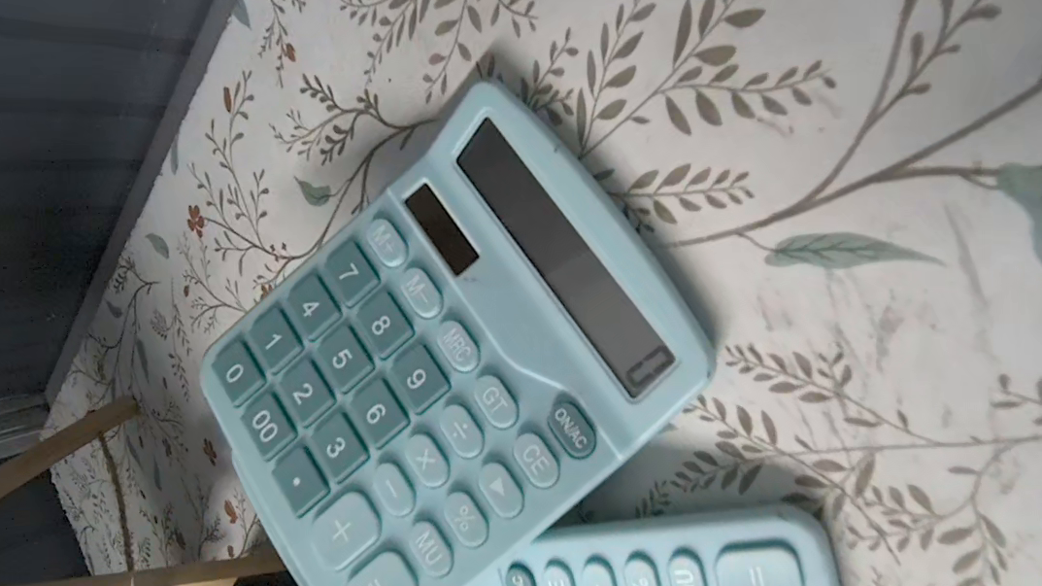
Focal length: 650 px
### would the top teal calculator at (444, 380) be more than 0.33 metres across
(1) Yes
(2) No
(2) No

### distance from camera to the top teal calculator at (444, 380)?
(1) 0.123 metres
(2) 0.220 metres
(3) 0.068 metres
(2) 0.220 metres

